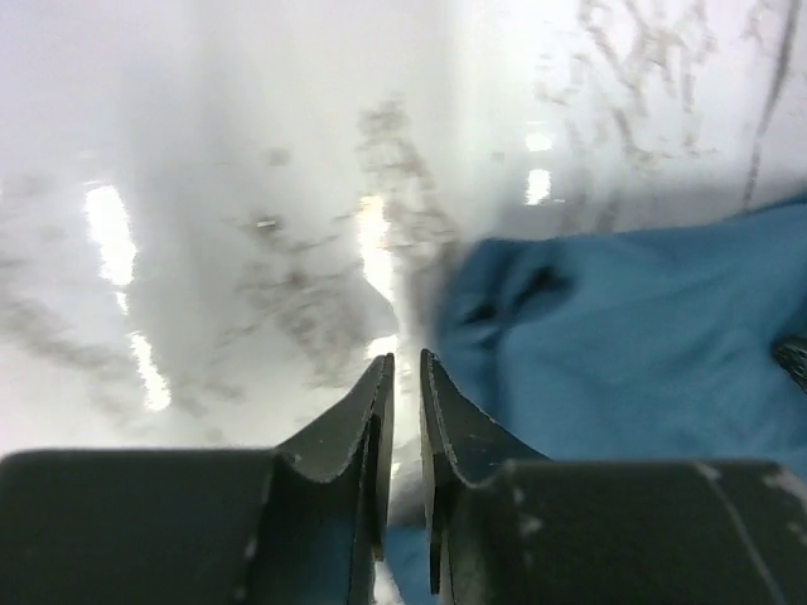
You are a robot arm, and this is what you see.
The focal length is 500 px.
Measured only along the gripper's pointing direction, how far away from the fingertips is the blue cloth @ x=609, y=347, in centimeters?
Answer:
2.1
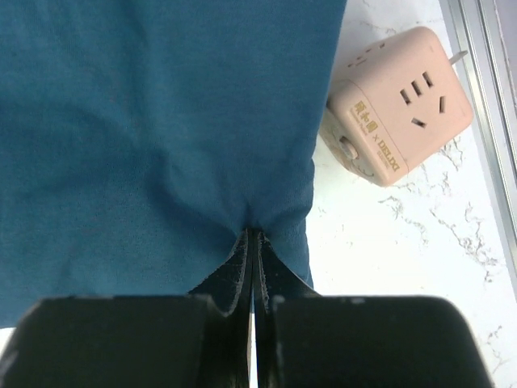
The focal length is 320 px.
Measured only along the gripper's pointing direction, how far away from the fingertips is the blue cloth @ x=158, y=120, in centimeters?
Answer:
4.8
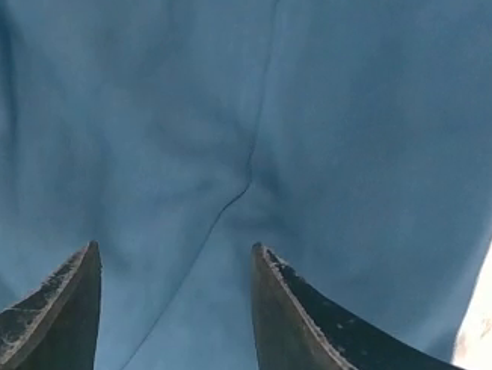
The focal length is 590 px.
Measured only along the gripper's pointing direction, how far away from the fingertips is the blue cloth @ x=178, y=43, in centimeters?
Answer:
8.2
